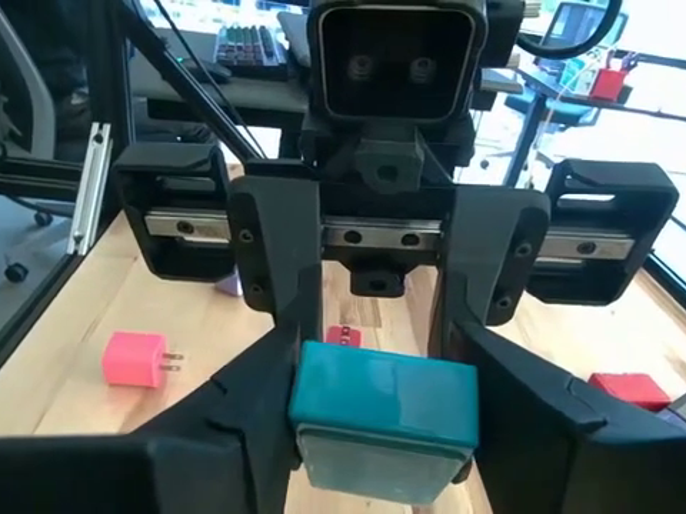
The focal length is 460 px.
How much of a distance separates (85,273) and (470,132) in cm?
43.7

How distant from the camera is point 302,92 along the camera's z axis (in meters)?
0.942

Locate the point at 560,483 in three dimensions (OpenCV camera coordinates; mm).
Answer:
(30, 31, 63)

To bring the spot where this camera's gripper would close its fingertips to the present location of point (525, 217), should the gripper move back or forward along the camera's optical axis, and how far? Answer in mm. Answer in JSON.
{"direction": "forward", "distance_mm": 31}

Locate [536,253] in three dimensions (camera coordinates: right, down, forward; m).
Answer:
(0.061, -0.001, 0.146)

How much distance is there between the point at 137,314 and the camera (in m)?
0.431

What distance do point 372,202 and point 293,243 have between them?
0.037m

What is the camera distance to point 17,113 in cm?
134.1

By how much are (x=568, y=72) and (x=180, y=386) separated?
2.416 meters

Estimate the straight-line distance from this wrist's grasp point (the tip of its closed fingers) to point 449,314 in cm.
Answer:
2.5

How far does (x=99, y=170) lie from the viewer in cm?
51.8

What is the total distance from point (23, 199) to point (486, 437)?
671 mm

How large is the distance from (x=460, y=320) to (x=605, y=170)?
0.080 metres

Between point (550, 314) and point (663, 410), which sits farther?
point (550, 314)

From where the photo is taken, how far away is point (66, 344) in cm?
38.9

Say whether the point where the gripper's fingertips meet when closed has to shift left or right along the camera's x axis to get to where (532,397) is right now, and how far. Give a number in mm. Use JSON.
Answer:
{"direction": "right", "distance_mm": 19}

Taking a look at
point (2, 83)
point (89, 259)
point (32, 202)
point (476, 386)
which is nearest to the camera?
point (476, 386)

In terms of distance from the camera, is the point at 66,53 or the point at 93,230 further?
the point at 66,53

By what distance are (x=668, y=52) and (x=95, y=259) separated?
3.932 meters

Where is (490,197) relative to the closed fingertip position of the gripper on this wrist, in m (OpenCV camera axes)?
(0.034, -0.036, 0.030)

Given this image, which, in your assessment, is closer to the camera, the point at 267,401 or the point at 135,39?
the point at 267,401

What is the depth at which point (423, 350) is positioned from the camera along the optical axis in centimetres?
45.4

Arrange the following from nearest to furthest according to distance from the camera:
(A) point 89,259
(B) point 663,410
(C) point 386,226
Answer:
(C) point 386,226
(B) point 663,410
(A) point 89,259

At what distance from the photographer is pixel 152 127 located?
861 mm

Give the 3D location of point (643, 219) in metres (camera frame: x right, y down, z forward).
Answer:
(0.099, -0.013, 0.152)

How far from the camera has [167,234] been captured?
172 millimetres

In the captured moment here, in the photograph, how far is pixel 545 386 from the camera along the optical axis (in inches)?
2.84
